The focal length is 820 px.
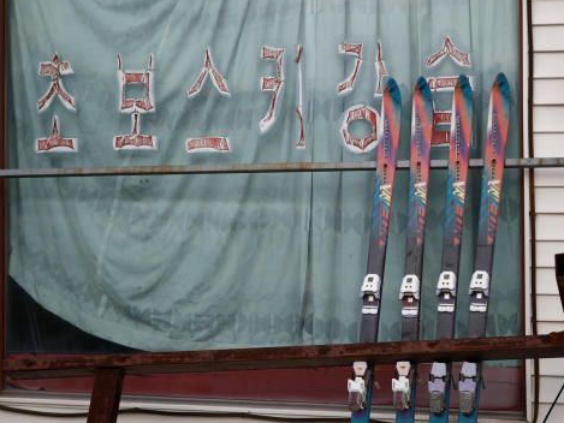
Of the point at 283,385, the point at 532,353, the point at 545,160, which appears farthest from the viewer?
the point at 283,385

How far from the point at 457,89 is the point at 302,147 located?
2.45 ft

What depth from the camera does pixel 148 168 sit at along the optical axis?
349 cm

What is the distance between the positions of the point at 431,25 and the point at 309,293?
128 cm

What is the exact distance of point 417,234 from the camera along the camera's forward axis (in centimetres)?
326

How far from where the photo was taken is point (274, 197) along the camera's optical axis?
3688mm

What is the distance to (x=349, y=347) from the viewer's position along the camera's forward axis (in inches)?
87.4

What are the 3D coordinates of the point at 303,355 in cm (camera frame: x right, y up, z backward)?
(6, -38, -218)

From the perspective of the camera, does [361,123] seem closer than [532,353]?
No

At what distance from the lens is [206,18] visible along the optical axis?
12.4 ft

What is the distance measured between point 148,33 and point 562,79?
74.0 inches

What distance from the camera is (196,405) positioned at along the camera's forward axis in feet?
12.2

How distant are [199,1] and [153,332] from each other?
153 cm

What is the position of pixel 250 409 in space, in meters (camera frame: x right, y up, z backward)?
(-0.13, -0.86, -3.64)

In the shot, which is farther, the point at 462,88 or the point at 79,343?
the point at 79,343

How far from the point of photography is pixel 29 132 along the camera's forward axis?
4.02 meters

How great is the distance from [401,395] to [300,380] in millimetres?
618

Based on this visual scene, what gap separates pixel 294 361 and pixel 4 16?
264 cm

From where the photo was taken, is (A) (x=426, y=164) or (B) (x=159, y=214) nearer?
(A) (x=426, y=164)

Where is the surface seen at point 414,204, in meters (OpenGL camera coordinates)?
(0.53, 0.03, -3.27)

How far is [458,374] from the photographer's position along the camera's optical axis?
326cm

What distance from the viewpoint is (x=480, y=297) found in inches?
124

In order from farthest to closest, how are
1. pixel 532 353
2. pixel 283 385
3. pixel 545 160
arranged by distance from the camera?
1. pixel 283 385
2. pixel 545 160
3. pixel 532 353
